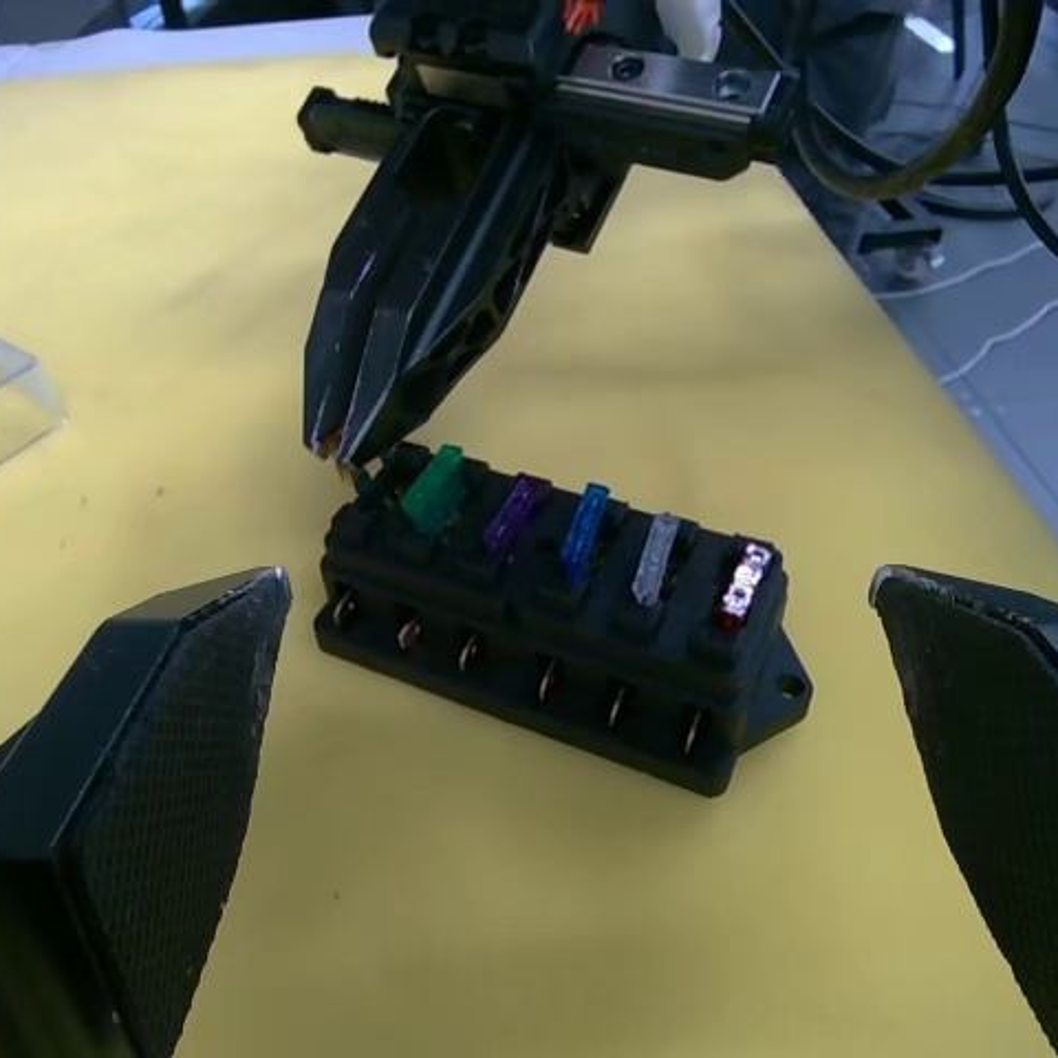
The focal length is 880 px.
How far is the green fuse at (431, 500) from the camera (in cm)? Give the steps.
Real span ≈ 1.6 cm
Endpoints: (412, 526), (461, 461)
Span in pixels = √((461 − 412)² + (526 − 461)²) = 81 px
Distance from the camera = focal length × real span ÷ span in pixels = 880 × 1.6 ÷ 81 = 17.4 cm
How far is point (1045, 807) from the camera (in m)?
0.071
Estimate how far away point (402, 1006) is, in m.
0.139
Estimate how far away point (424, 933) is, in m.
0.147
